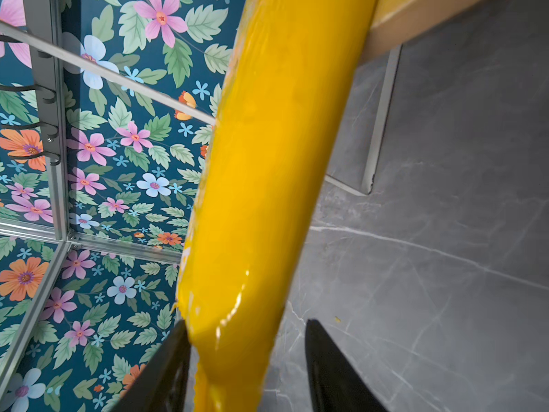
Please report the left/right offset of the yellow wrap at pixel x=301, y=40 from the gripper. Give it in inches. 0.6 in to the right
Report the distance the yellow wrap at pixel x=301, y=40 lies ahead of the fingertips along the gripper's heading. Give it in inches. 0.5 in
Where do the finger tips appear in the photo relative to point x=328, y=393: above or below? above
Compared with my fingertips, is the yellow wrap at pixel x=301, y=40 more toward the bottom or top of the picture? top
